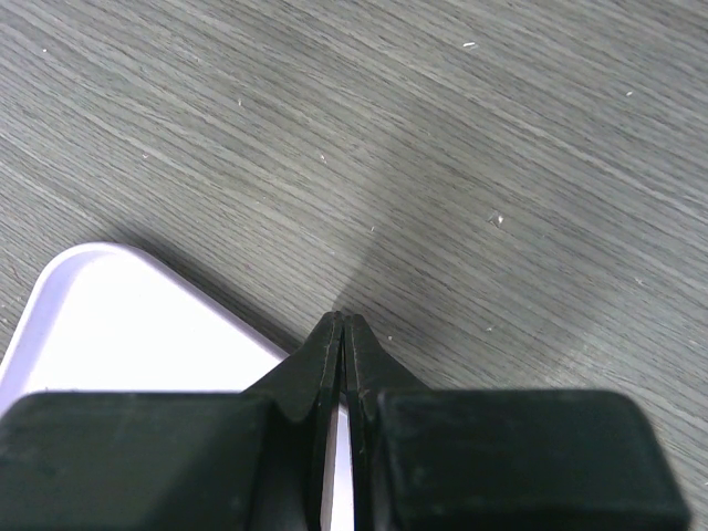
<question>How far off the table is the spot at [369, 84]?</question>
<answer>0.0 centimetres</answer>
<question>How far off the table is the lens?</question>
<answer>14.4 centimetres</answer>
